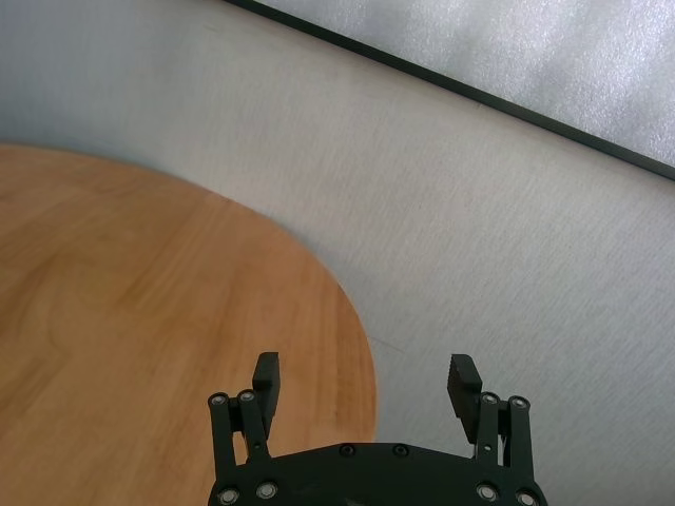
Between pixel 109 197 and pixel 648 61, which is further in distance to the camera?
pixel 109 197

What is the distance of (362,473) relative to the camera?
0.104 metres

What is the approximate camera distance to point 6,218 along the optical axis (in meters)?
0.397

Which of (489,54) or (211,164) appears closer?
(489,54)

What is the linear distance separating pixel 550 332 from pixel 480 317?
0.092m

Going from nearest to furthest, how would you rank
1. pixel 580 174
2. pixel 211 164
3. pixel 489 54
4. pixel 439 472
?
pixel 439 472
pixel 489 54
pixel 580 174
pixel 211 164

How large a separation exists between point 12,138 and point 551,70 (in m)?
0.771

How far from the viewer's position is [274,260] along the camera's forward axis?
494mm

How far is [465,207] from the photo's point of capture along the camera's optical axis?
0.519 m

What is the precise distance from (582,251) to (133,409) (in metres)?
0.502

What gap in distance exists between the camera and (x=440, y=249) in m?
0.549

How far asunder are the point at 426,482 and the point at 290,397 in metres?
0.240

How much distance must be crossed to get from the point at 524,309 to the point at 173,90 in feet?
1.819

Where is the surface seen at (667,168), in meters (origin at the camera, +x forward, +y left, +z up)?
(0.424, -0.340, 0.090)

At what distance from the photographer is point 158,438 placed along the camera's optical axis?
263 millimetres

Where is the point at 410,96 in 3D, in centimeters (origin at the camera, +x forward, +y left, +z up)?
(48.4, -8.6, 18.6)

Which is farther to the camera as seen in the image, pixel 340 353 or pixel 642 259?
pixel 642 259

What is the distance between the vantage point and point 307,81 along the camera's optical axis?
50.8 cm

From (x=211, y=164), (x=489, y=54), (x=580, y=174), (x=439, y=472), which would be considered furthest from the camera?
(x=211, y=164)

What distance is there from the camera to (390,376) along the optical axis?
0.649 m

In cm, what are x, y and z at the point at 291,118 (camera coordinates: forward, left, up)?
(53.1, 5.9, 17.5)

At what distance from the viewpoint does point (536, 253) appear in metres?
0.519
